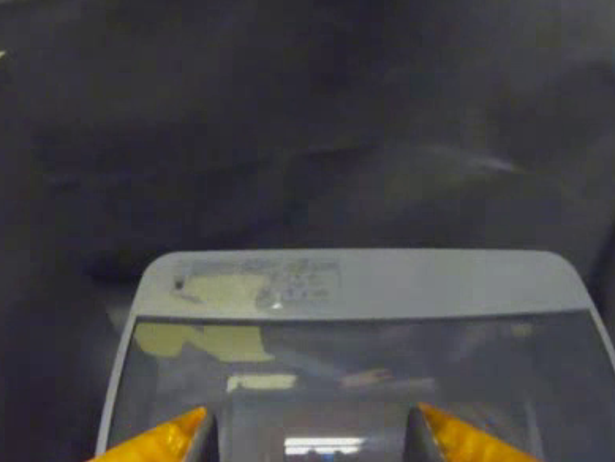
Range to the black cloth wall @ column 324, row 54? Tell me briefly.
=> Depth: 65.9 centimetres.
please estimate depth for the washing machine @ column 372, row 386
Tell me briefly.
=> 31.8 centimetres, roughly.
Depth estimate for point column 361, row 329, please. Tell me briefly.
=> 34.2 centimetres, roughly.
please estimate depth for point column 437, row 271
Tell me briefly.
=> Looks like 36.6 centimetres.
